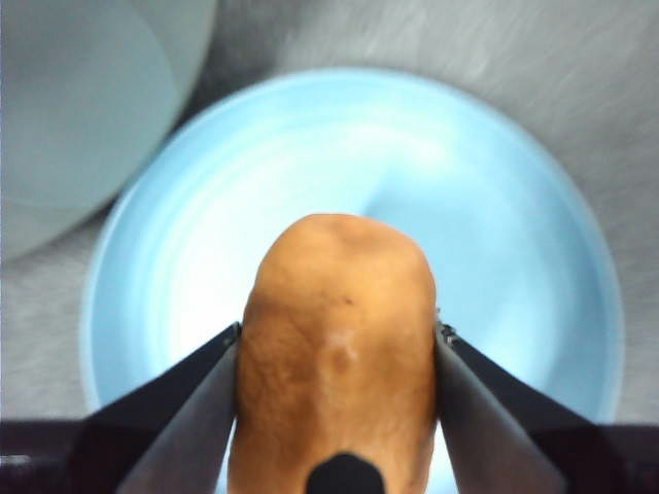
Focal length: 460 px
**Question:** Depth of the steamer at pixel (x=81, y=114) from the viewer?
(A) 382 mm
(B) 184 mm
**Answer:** (B) 184 mm

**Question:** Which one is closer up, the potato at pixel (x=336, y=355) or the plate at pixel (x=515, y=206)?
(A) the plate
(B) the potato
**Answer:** (B) the potato

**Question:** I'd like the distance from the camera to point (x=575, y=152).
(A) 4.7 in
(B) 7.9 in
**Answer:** (B) 7.9 in

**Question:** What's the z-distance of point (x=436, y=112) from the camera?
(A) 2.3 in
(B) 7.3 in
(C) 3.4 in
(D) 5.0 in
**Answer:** (B) 7.3 in

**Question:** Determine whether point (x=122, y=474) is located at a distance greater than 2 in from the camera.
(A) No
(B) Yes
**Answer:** (B) Yes

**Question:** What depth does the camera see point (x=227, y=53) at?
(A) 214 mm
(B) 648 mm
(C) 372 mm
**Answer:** (A) 214 mm

